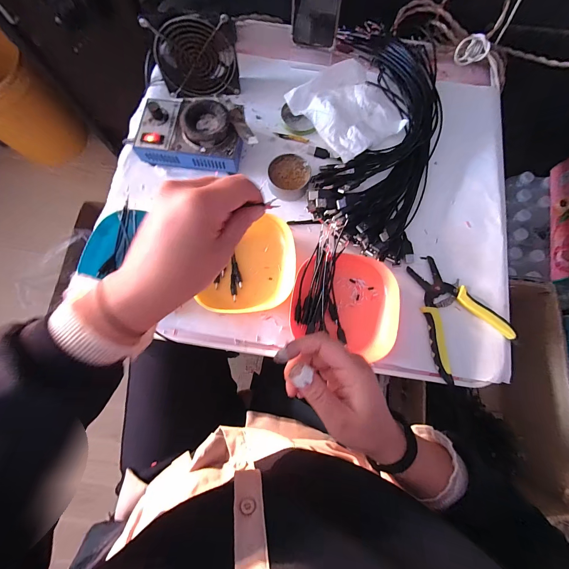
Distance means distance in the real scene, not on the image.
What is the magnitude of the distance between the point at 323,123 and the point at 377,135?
0.299 feet

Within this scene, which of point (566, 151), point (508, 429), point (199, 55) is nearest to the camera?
point (199, 55)

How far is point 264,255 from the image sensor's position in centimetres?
40.2

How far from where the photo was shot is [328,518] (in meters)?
0.22

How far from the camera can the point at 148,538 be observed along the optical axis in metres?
0.20

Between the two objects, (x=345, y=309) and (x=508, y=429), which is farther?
(x=508, y=429)

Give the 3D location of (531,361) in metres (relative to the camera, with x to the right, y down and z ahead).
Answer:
(0.532, 0.166, 0.595)

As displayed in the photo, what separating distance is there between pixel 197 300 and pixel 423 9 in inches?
23.55

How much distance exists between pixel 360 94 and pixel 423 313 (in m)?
0.36

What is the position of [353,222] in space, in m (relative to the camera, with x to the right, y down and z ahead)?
(0.096, -0.086, 0.384)

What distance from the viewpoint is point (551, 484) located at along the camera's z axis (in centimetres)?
54.0

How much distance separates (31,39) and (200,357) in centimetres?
81.9

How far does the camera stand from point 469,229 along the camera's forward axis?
0.41m

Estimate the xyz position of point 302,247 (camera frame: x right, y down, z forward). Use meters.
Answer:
(0.026, -0.055, 0.412)

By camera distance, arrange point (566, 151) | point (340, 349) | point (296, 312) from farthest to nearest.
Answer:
point (566, 151)
point (296, 312)
point (340, 349)

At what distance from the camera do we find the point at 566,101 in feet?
2.04

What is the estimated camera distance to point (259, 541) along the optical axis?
0.670 ft

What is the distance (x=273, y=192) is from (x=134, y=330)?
0.30 metres

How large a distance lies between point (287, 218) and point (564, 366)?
1.978ft

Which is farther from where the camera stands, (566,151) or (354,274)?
(566,151)

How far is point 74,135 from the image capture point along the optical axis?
3.380ft

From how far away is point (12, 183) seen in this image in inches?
45.06

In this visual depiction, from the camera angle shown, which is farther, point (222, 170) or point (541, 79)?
point (541, 79)
